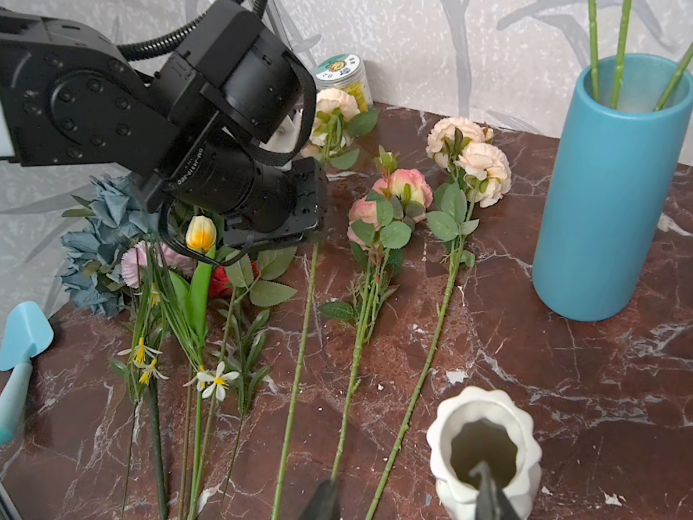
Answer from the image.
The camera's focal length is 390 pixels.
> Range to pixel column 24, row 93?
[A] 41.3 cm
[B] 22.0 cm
B
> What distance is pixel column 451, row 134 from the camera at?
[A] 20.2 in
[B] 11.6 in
A
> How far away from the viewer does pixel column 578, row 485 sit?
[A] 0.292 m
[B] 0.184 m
A
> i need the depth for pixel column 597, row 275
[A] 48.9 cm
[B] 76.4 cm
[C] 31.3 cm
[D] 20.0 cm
C
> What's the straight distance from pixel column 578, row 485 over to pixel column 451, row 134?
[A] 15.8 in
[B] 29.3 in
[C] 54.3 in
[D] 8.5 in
A
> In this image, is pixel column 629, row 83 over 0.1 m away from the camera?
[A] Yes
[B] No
A
